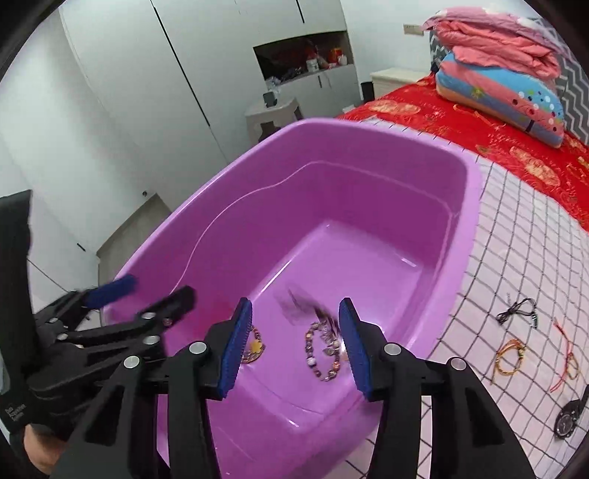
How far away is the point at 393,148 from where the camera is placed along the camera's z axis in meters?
0.23

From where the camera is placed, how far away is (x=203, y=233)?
0.829 ft

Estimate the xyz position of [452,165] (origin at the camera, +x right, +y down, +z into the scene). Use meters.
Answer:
(0.163, -0.079, 0.186)

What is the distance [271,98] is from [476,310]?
4.435 ft

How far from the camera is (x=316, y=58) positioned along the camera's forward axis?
158.0 cm

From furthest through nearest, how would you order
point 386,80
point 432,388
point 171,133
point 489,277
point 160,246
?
point 386,80 → point 171,133 → point 489,277 → point 160,246 → point 432,388

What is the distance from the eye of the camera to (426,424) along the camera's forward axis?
0.17m

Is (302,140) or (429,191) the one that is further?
(302,140)

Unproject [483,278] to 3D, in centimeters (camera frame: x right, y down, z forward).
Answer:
(29.3, 5.6, 26.1)

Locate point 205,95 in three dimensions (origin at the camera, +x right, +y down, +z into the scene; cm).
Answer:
(-55.8, -91.7, 115.9)

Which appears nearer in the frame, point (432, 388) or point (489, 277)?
point (432, 388)

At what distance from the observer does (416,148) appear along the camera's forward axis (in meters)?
0.21

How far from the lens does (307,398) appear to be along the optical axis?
0.24 meters

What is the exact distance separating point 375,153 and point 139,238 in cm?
185.1

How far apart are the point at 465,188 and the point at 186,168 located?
1.55 m

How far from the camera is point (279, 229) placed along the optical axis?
1.122 feet

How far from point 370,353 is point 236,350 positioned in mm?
54

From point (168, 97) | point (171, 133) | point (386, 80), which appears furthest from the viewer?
point (386, 80)

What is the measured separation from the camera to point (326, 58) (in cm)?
165.5

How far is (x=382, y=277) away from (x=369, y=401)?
27.2 cm

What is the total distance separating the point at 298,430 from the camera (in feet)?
0.68

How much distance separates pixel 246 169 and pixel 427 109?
0.82 meters

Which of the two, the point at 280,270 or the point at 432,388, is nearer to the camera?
the point at 432,388
